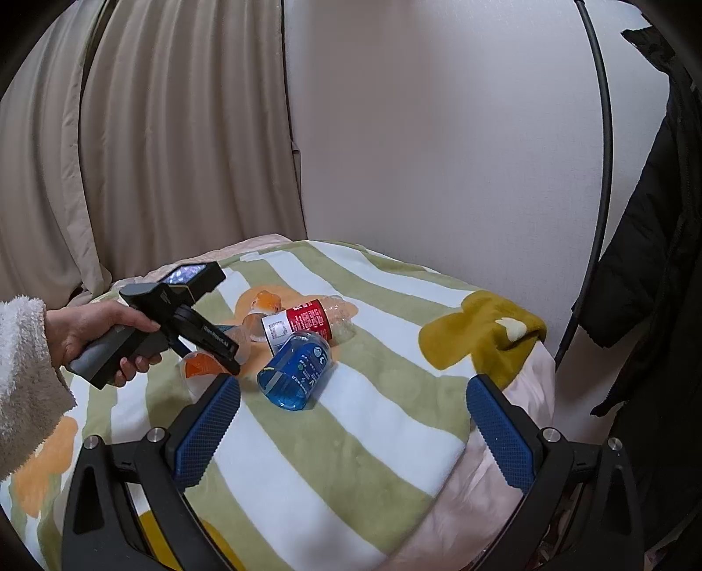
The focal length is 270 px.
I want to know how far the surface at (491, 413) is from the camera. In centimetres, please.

8.5

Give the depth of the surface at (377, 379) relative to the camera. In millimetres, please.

280

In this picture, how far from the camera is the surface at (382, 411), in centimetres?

24.6

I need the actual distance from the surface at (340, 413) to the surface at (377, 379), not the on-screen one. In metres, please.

0.056

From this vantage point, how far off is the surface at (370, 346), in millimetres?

326

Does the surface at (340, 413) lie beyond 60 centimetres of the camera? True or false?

false

